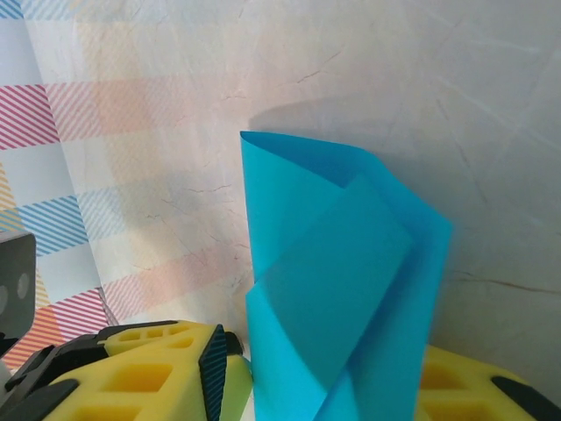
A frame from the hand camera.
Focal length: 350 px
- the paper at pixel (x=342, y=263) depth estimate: 7.6 centimeters
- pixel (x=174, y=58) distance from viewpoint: 14.8 centimeters
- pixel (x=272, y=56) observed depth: 10.1 centimeters
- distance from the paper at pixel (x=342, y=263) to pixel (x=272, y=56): 6.4 centimeters
